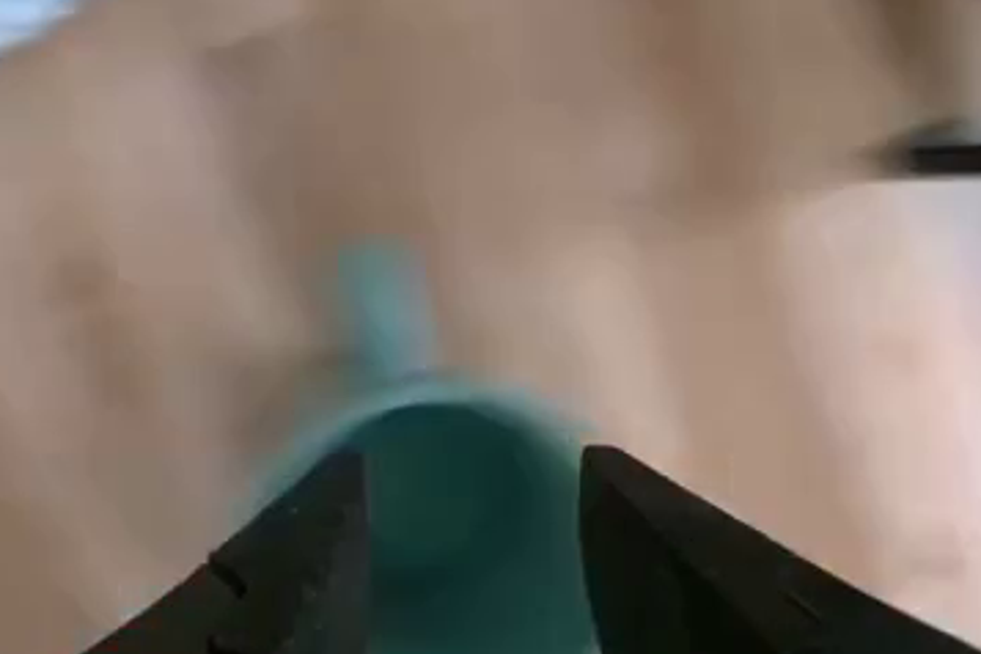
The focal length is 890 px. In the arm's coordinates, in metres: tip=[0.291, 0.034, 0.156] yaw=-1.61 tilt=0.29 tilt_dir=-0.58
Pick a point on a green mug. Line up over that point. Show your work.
Green mug: pixel (506, 561)
Going straight down, the gripper lands at: (349, 337)
Gap right in the picture ≈ 0.040 m
Gap up in the picture ≈ -0.059 m
Picture right, in the arm's axes = (cos(yaw), sin(yaw)) = (cos(-1.61), sin(-1.61)) = (-0.039, -0.999)
Picture up, in the arm's axes = (-sin(yaw), cos(yaw)) = (0.999, -0.039)
Move = gap right * picture right + gap up * picture up = 0.040 * (-0.039, -0.999) + (-0.059) * (0.999, -0.039) = (-0.061, -0.038) m
Goal = tip + move = (0.291, 0.034) + (-0.061, -0.038) = (0.230, -0.004) m
Distance to move = sqrt((-0.061)^2 + (-0.038)^2) = 0.072 m
Lined up before the move (within 0.02 m)? 0.072 >= 0.02, so no
